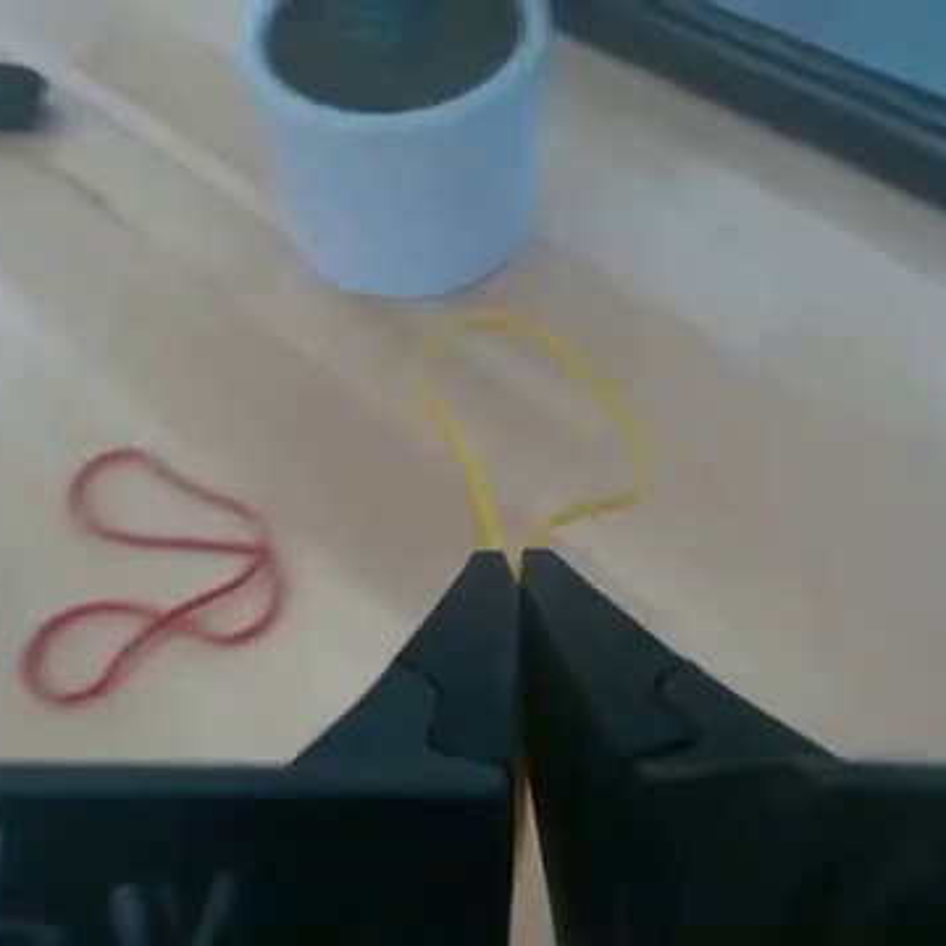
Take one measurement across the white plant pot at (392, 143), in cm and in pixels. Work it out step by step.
Real size ≈ 8.7 cm
Opposite edges: (261, 149), (534, 149)
Size in the image = 534 - 261 = 273 px
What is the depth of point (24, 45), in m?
0.386
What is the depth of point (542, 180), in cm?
32.6
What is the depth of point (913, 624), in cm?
23.4
